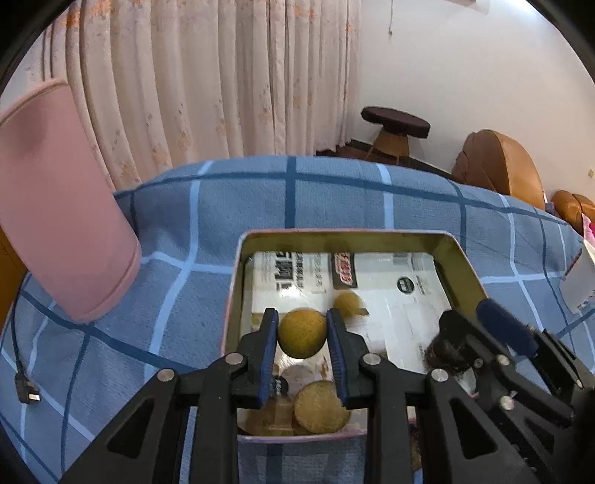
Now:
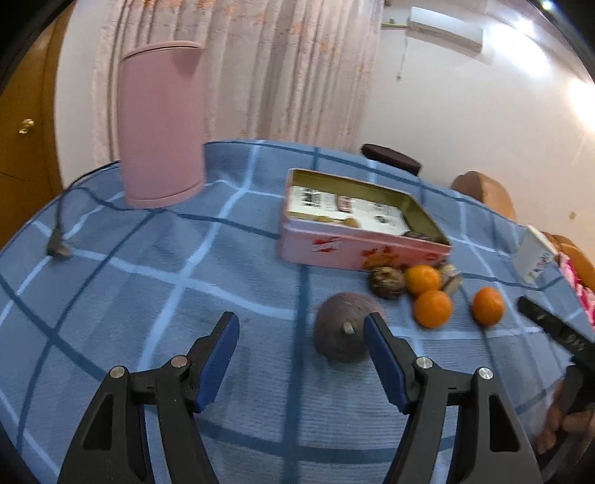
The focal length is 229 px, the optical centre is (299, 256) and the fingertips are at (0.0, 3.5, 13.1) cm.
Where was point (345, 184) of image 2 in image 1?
[343, 237]
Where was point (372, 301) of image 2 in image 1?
out of view
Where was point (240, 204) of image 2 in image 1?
[178, 312]
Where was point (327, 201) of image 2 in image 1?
[316, 269]
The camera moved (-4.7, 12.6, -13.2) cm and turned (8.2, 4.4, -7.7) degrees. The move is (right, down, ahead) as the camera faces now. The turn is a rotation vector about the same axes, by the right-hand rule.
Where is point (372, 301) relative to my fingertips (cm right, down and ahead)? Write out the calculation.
In image 1: out of view, so can't triangulate
Depth: about 14.4 cm
Right of the camera: about 4.8 cm
Down from the camera: about 2.9 cm
From the fingertips = (right, down, depth) - fingertips = (4.8, 2.9, 14.4) - (0.0, 3.5, 13.1) = (4.8, -0.6, 1.3) cm
Between the fingers? maybe
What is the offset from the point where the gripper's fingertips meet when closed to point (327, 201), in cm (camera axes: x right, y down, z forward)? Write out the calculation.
In image 1: (316, 269)
Lens distortion: small
With the camera's turn undone = (316, 269) rotated by (-8.2, -4.4, 7.7) degrees = (294, 303)
Disparity in y = 303 - 201 = 102 px
Pixels from centre = 303 - 256 = 47 px
Depth = (focal length * move down - pixels from centre * move ahead) / disparity = (229 * 12.6 - 47 * (-13.2)) / 102 = (2885.4 - (-620.4)) / 102 = 3505.8 / 102 = 34.4 cm
Right of the camera: about 4.3 cm
Down from the camera: about -8.5 cm
From the fingertips = (right, down, depth) - fingertips = (4.3, -8.5, 34.4) - (0.0, 3.5, 13.1) = (4.3, -12.0, 21.3) cm
Between the fingers? no
